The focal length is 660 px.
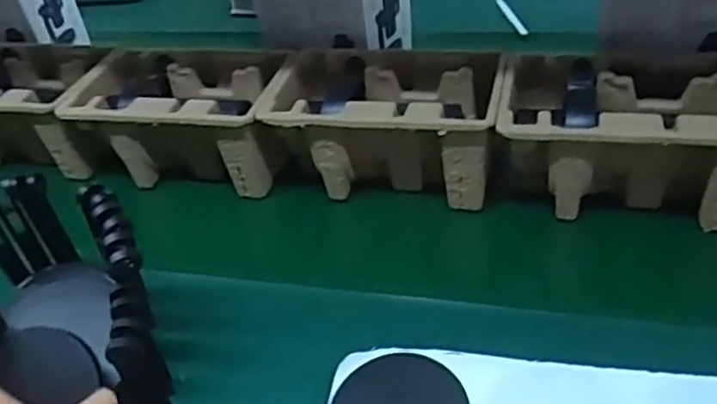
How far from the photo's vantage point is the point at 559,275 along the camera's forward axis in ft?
2.17

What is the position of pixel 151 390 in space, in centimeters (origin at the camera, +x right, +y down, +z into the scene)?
(-14.8, 13.5, 47.3)

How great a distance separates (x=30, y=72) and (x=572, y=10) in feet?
2.39

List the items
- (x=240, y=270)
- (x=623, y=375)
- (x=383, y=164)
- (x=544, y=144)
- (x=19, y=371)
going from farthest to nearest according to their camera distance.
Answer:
(x=240, y=270) > (x=383, y=164) > (x=544, y=144) > (x=19, y=371) > (x=623, y=375)

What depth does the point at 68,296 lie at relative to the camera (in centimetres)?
55.9

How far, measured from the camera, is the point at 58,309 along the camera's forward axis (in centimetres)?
54.1

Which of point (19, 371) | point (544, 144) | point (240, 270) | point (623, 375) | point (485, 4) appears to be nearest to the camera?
point (623, 375)

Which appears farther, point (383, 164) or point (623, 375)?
point (383, 164)

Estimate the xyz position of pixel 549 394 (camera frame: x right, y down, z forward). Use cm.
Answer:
(12.8, 12.9, 44.3)

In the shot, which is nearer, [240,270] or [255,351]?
[255,351]

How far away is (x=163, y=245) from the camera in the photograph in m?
0.78

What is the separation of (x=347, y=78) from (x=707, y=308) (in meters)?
0.42

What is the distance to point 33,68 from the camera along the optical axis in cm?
82.6

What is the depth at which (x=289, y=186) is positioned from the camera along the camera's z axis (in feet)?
2.35

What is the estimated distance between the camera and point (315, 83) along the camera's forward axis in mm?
704

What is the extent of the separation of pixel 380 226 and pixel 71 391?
335mm

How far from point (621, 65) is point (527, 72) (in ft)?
0.29

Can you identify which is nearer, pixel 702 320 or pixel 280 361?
pixel 280 361

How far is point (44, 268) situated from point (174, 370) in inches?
6.86

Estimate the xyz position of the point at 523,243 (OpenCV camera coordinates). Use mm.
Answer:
(166, 42, 663)

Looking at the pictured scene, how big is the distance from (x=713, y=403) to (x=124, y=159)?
1.966 ft

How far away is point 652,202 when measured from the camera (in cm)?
61.7

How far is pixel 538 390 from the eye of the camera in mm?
447
